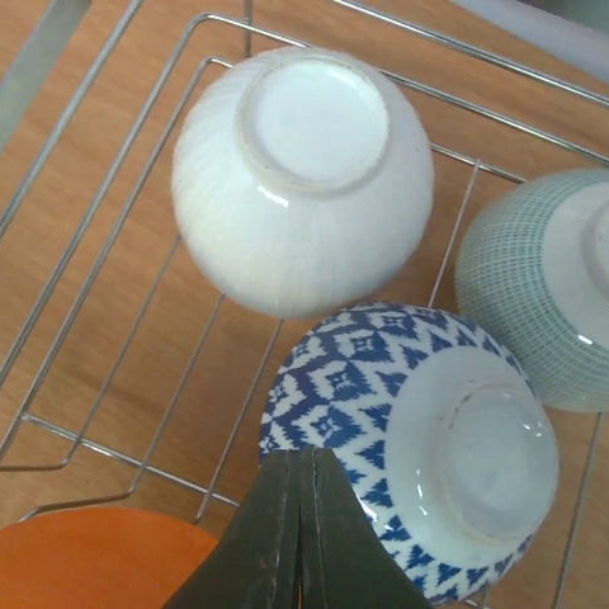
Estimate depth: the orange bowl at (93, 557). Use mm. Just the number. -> 133
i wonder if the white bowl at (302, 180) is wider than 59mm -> Yes
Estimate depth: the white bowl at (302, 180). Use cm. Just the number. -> 17
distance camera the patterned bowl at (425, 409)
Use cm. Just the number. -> 15
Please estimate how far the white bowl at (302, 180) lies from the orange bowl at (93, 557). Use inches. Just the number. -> 5
